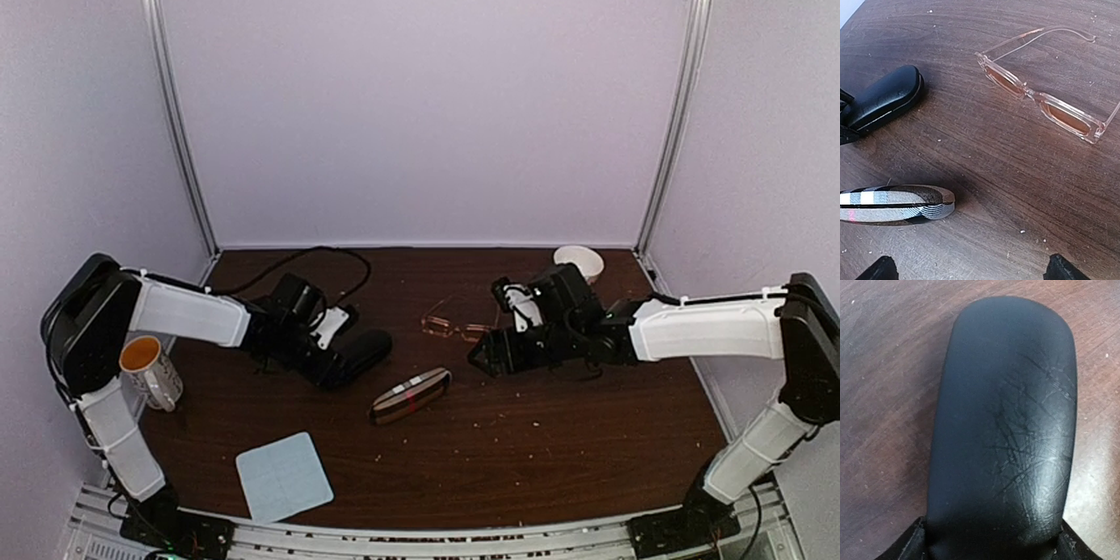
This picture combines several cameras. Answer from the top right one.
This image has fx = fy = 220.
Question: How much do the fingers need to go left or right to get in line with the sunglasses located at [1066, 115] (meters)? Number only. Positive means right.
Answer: 0.081

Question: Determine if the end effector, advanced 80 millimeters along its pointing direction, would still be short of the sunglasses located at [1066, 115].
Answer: Yes.

